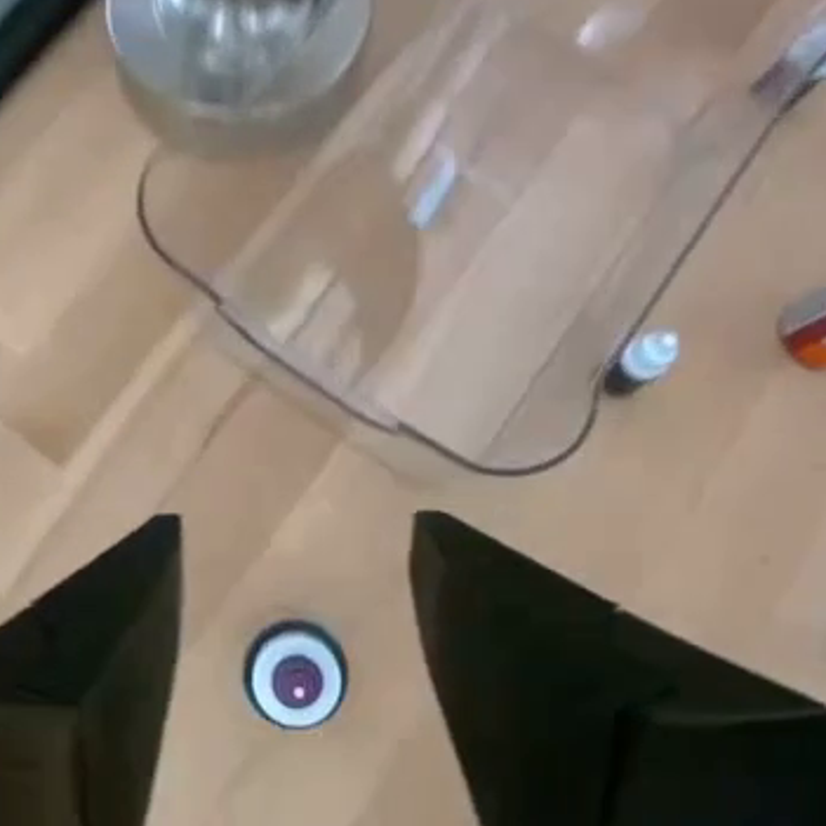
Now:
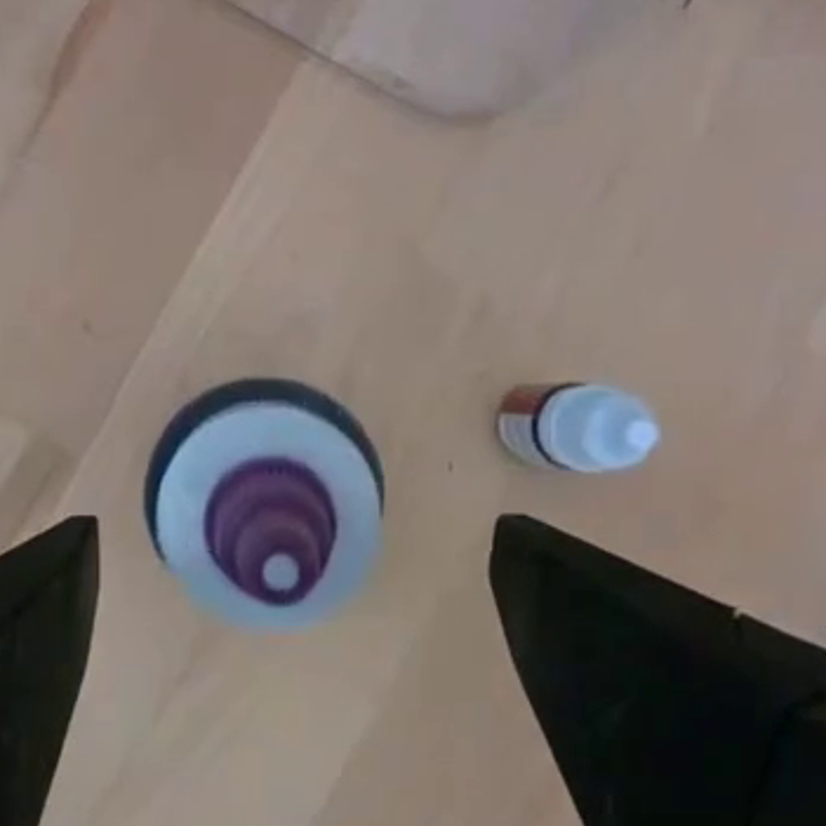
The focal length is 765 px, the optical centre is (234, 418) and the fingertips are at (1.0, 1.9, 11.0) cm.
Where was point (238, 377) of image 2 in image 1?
[283, 616]
